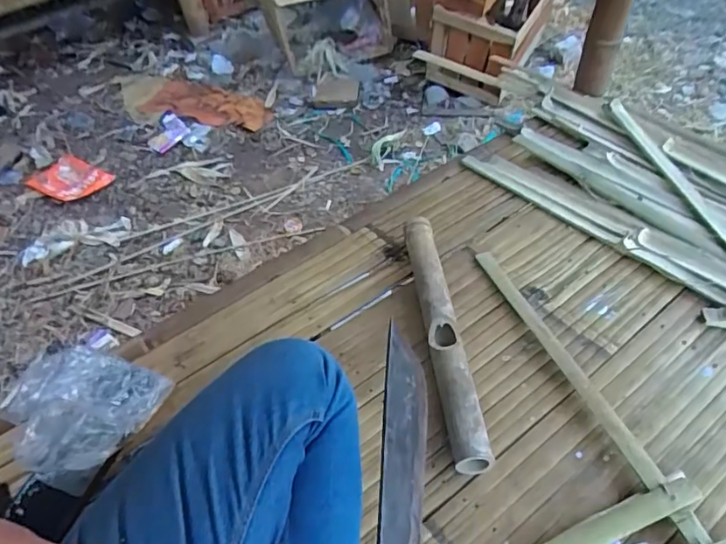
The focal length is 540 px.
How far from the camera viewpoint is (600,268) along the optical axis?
0.79 m

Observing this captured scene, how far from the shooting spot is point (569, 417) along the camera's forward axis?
636 mm

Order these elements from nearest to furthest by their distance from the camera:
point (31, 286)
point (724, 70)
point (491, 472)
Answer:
point (491, 472) → point (31, 286) → point (724, 70)

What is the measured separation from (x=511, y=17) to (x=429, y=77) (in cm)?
54.2

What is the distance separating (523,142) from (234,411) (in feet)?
2.48

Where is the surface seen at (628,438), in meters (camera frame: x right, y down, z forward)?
(0.301, 0.189, 0.587)

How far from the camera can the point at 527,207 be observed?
896mm

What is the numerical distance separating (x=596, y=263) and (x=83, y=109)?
2543 millimetres

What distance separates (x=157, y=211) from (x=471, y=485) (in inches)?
71.83

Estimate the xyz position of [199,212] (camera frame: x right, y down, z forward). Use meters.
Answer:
(-0.595, -0.215, 2.029)

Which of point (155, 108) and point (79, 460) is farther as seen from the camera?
point (155, 108)

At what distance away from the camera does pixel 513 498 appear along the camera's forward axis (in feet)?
1.89

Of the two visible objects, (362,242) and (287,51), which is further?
(287,51)

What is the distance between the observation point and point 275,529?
1.530 feet

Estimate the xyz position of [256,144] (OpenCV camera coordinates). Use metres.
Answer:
(-0.446, -0.538, 2.337)

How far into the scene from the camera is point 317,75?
7.985ft

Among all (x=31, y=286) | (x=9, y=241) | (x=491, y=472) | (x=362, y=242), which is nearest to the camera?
(x=491, y=472)

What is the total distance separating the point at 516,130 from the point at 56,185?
1892 mm

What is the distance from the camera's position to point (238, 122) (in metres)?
2.44

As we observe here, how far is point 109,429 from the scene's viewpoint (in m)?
0.66

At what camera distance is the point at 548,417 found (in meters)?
0.64

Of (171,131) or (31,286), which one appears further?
(171,131)

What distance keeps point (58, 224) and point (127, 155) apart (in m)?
0.45
